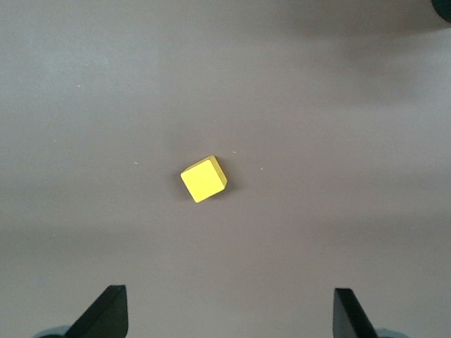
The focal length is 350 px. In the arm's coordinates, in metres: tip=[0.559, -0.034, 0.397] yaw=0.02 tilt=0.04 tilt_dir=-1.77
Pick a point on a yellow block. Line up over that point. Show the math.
Yellow block: pixel (205, 179)
Going straight down, the gripper lands at: (249, 167)
Error right in the picture ≈ -0.063 m
Error up in the picture ≈ -0.009 m
Picture right, in the arm's axes = (cos(yaw), sin(yaw)) = (cos(0.02), sin(0.02)) = (1.000, 0.020)
Picture up, in the arm's axes = (-sin(yaw), cos(yaw)) = (-0.020, 1.000)
Move = error right × picture right + error up × picture up = -0.063 × (1.000, 0.020) + (-0.009) × (-0.020, 1.000) = (-0.063, -0.010) m
New position = tip + move = (0.559, -0.034) + (-0.063, -0.010) = (0.496, -0.044) m
Distance to move = √((-0.063)² + (-0.010)²) = 0.064 m
Lined up before the move (within 0.02 m)? 0.064 ≥ 0.02, so no
